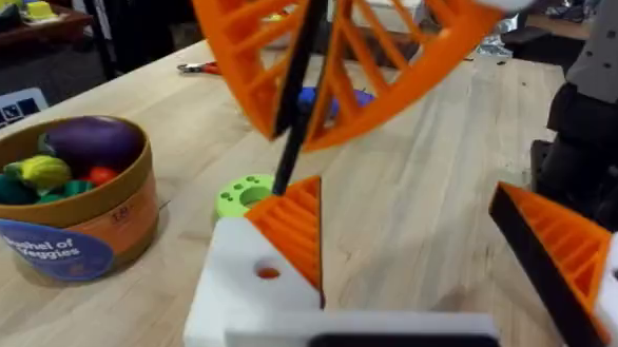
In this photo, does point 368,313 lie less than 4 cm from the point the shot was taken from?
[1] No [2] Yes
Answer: 1
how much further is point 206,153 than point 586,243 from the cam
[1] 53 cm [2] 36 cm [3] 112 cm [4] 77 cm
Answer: 2
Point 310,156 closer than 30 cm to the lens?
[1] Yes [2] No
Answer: 2
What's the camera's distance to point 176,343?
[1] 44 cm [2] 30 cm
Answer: 2
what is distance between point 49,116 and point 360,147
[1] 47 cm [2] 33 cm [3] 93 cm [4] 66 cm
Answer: 1
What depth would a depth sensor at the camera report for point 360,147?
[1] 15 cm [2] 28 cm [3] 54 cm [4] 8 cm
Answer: 3
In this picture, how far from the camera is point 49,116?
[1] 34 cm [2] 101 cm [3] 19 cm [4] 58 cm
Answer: 4
